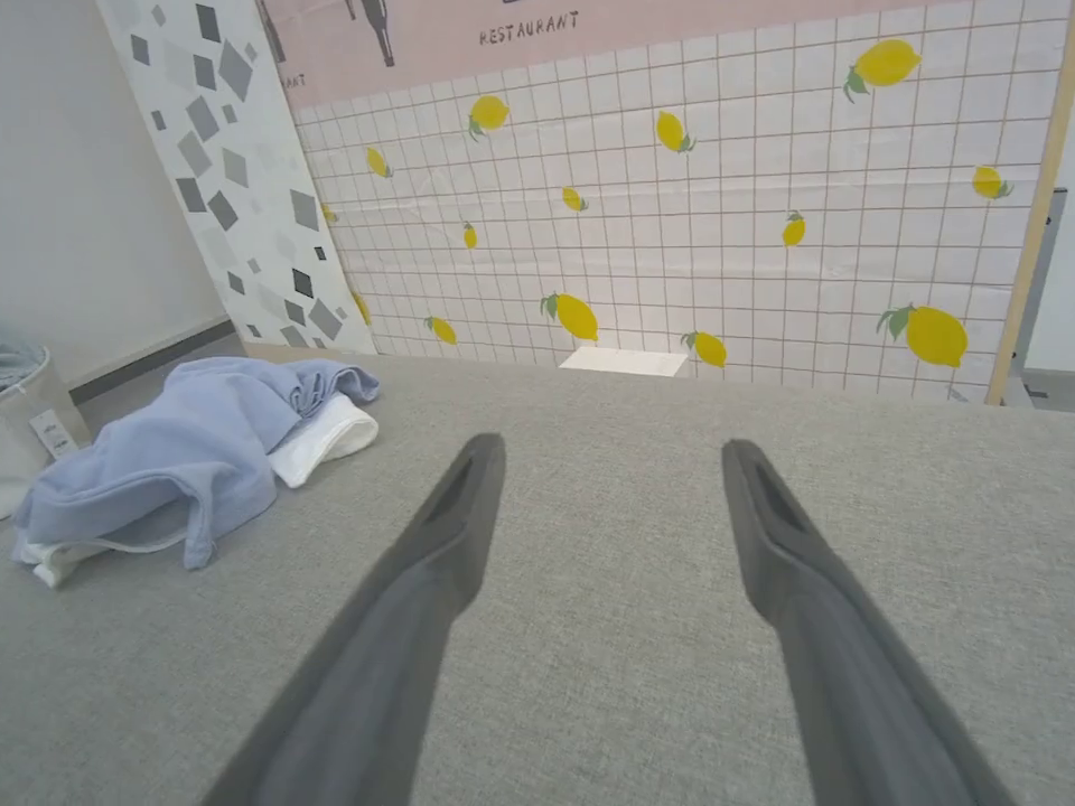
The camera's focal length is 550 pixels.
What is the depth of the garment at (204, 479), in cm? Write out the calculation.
Real span ≈ 9.2 cm
Edges: (146, 405), (241, 526)
Span in the image = √((241 − 146)² + (526 − 405)²) = 154 px
Distance = focal length × real span ÷ span in the image = 550 × 9.2 ÷ 154 = 32.9 cm
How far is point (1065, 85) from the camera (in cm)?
54.9
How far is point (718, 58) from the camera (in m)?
0.678
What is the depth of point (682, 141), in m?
0.743
